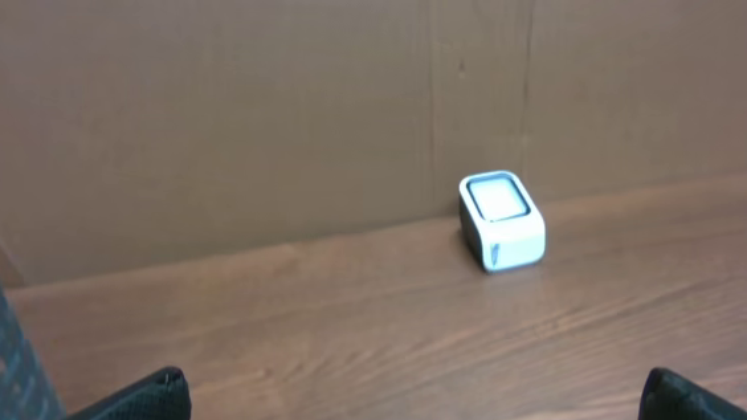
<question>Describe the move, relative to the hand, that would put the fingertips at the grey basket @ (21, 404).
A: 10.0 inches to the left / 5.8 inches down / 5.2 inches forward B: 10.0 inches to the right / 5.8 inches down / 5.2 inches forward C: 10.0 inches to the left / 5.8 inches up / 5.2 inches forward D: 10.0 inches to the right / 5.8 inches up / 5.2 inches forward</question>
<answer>A</answer>
